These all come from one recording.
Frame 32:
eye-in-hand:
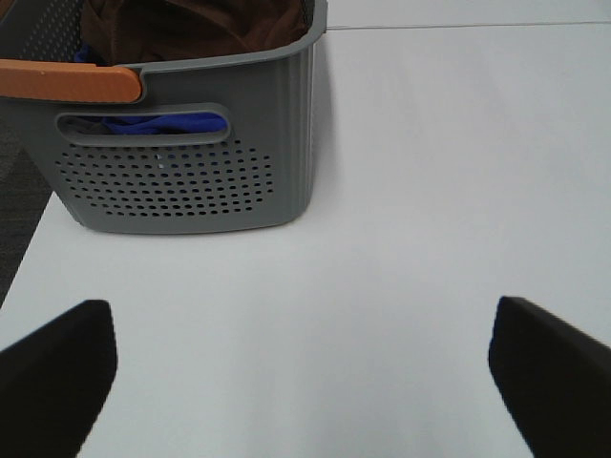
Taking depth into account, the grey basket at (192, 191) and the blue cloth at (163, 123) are 7 centimetres apart.
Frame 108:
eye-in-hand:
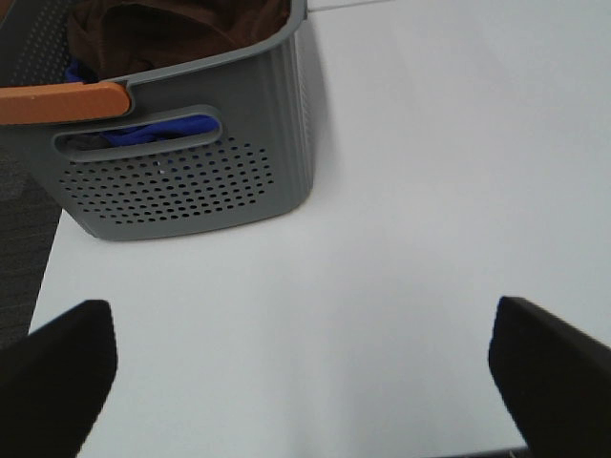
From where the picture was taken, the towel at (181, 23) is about 49 centimetres away.
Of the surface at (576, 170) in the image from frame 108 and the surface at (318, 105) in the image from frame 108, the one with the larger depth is the surface at (318, 105) in the image from frame 108.
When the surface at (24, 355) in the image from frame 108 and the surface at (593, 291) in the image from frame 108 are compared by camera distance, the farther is the surface at (593, 291) in the image from frame 108.
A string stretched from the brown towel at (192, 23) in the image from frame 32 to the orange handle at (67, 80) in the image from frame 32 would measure 22 centimetres.
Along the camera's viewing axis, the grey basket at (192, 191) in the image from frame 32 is 39 centimetres out.
